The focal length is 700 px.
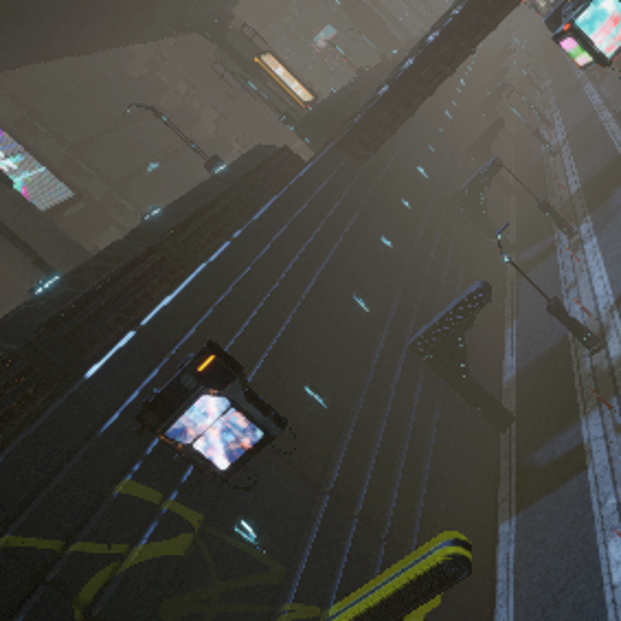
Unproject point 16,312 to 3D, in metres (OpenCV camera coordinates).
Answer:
(-6.31, 0.03, 16.24)

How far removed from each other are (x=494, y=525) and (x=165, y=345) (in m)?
11.8

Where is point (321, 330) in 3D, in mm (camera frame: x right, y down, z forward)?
(469, 612, 22273)

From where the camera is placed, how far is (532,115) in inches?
2743

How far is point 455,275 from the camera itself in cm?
3287

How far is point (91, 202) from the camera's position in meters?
37.7

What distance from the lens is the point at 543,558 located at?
18.4m

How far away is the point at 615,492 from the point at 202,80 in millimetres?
47730

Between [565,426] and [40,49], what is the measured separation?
2577cm

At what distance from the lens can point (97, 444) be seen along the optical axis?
14.0 metres

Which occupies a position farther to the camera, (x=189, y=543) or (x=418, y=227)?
(x=418, y=227)

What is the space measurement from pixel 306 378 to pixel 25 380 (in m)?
7.79

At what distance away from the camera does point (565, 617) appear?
53.2 ft

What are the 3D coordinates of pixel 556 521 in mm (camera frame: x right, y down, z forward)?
(6959, 5903, 19102)

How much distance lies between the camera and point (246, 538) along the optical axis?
15.1m

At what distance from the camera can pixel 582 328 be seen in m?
23.8

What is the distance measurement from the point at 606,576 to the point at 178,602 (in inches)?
387

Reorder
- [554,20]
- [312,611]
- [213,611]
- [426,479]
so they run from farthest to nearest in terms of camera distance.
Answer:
[554,20] → [426,479] → [312,611] → [213,611]

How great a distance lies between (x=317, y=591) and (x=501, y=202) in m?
39.6

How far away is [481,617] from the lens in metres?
18.3

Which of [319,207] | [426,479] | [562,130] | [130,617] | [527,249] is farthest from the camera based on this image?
[562,130]

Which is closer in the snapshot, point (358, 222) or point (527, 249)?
point (358, 222)

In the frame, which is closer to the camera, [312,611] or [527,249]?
[312,611]
